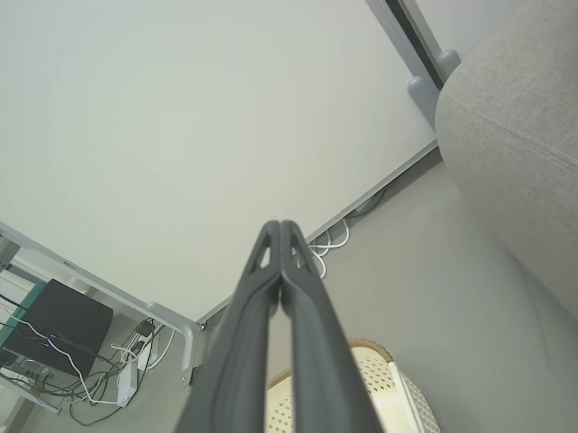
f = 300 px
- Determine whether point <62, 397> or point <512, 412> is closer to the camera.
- Point <512, 412>.
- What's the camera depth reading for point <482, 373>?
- Around 445 millimetres.
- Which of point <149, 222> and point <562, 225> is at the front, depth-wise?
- Point <562, 225>.
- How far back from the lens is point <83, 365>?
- Around 1573 millimetres.
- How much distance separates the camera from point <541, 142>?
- Around 226 millimetres.
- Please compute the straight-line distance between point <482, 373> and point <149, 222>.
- Around 763 millimetres.
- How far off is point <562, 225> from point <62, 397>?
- Around 2307 millimetres.
